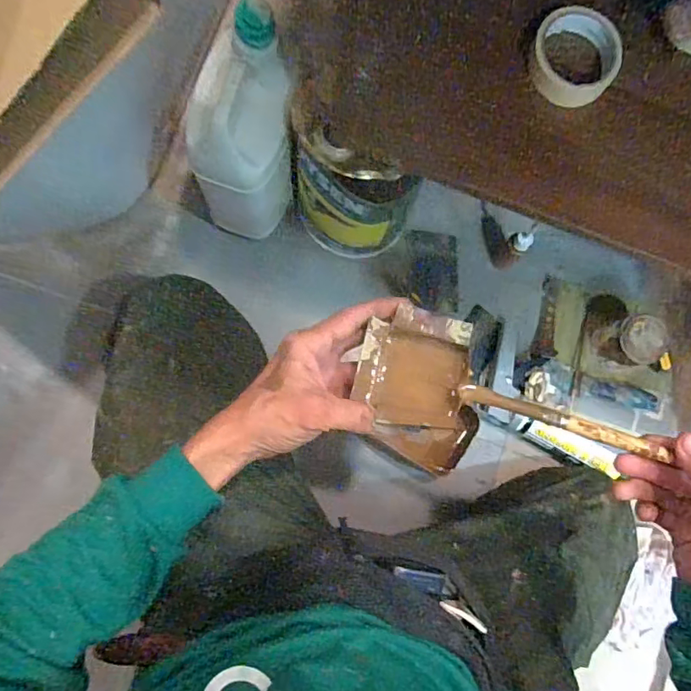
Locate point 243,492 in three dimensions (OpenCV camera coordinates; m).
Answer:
(-0.094, 0.139, 0.496)

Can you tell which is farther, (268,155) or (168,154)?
(168,154)

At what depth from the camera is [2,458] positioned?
2.760 ft

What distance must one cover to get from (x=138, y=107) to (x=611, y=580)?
84.4 centimetres

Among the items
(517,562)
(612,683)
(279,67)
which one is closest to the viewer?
(517,562)

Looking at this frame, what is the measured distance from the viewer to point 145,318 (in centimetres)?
60.0

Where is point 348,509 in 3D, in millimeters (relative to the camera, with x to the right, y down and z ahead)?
(6, 256, 807)

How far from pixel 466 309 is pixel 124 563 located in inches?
23.31

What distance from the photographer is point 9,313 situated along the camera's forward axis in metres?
0.793

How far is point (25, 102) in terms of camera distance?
311 millimetres

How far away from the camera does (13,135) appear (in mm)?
318

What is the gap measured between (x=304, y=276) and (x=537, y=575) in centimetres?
52.0

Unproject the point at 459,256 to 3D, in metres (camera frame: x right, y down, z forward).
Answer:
(0.174, -0.131, 0.820)

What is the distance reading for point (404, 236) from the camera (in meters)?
0.807

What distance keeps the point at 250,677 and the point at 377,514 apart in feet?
1.543

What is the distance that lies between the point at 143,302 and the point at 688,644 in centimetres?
57.4

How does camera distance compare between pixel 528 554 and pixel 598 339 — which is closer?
pixel 528 554

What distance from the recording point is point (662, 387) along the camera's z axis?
805 mm

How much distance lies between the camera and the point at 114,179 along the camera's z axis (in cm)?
79.8

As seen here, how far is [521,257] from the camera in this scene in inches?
32.60

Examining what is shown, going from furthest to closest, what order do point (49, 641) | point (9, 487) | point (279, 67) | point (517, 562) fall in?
point (9, 487) → point (279, 67) → point (517, 562) → point (49, 641)

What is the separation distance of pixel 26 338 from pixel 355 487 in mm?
534

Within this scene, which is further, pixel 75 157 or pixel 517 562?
pixel 75 157
